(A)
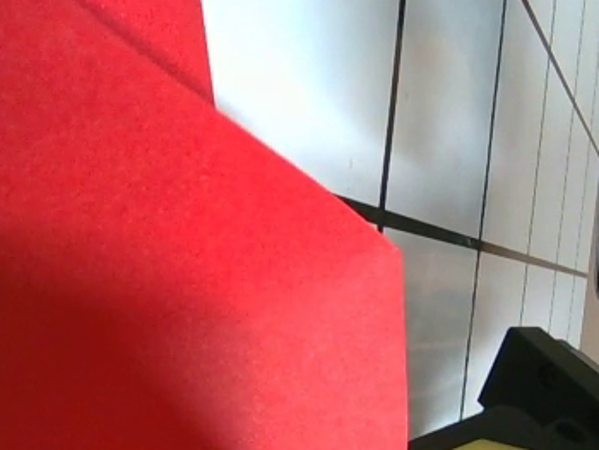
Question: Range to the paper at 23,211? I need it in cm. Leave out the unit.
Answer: 6.4

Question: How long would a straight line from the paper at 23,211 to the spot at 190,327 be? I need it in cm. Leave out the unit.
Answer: 2.5

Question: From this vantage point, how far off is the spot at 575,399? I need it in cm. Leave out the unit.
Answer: 15.3

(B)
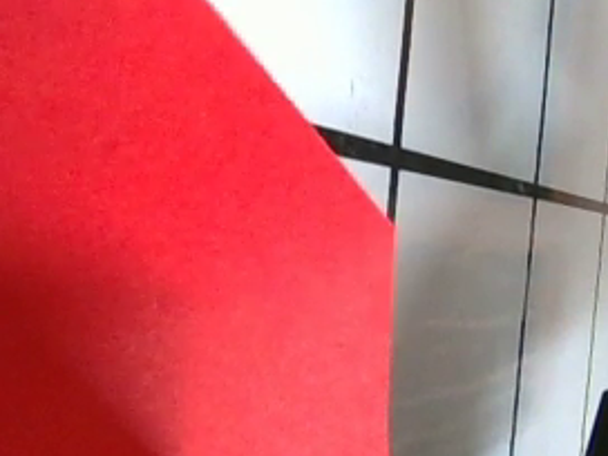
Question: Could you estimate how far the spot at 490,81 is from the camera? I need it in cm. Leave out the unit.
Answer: 20.9

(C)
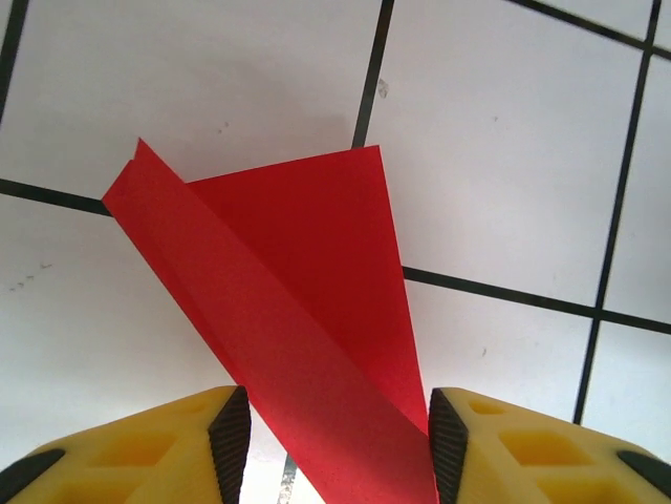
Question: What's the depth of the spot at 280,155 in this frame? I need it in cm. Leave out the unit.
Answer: 12.6

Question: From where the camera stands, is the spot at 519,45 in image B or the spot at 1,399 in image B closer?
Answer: spot at 1,399 in image B

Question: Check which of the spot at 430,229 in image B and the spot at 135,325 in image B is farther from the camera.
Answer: spot at 430,229 in image B

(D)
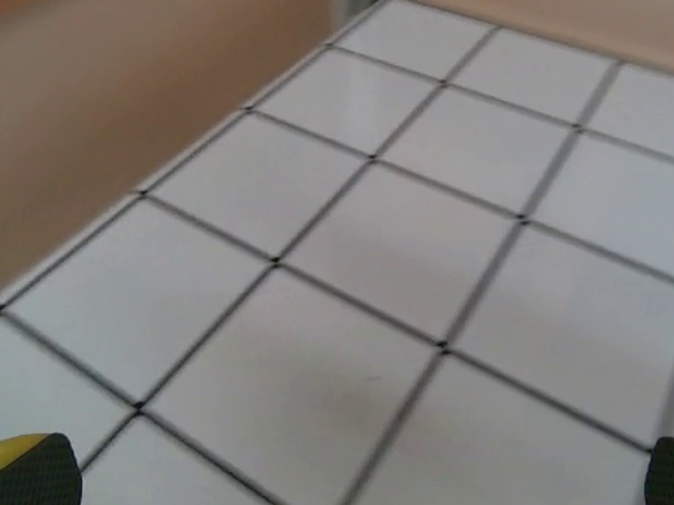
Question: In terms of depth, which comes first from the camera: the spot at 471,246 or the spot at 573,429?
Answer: spot at 573,429

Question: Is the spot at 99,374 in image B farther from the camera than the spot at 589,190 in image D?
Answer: No.

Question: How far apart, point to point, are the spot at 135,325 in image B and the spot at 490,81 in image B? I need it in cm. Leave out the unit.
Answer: 14.2

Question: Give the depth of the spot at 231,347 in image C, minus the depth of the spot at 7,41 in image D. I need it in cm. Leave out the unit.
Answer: -18.6

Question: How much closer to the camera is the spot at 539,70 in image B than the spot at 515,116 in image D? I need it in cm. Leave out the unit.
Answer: 15.5

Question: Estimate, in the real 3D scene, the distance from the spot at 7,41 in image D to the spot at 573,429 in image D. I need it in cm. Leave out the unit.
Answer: 33.4

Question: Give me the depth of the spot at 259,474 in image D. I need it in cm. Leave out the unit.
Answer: 24.3

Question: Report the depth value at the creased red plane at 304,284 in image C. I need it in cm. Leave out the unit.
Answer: 12.4

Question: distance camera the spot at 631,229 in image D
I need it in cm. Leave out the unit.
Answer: 32.8

